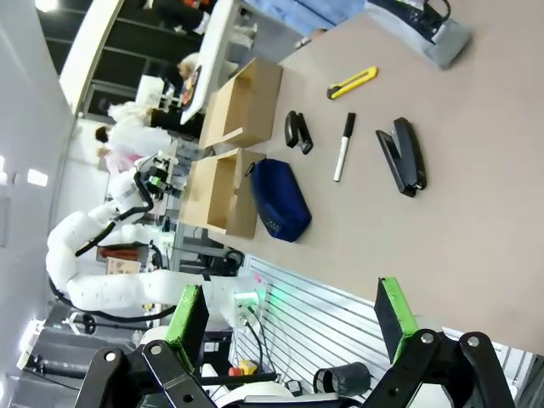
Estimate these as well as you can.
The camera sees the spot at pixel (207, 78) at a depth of 72.5 inches.
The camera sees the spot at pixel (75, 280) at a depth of 31.6 inches.
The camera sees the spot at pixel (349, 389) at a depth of 21.8 inches.
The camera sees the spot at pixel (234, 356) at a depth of 46.0 inches.
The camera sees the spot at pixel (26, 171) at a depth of 117.8 inches.
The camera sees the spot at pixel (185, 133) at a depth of 179.9 inches.
